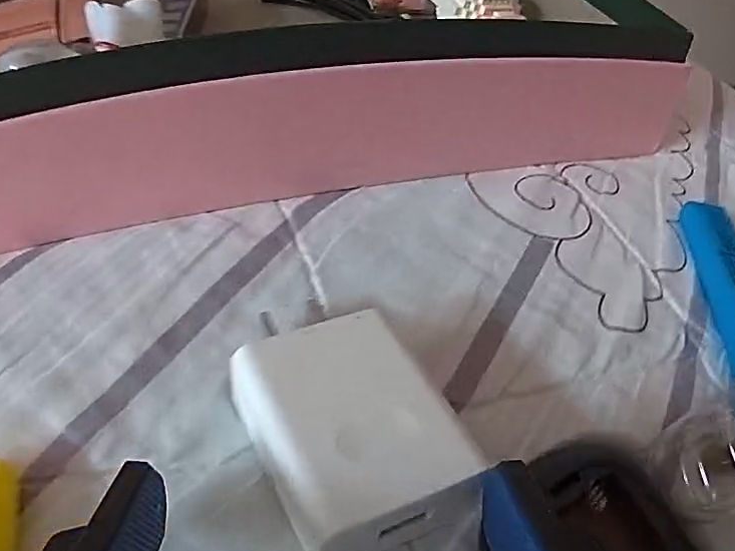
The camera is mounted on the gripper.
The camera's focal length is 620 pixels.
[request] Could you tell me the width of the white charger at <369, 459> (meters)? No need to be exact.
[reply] 0.04 m.
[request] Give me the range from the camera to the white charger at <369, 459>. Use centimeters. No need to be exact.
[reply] 12 cm.
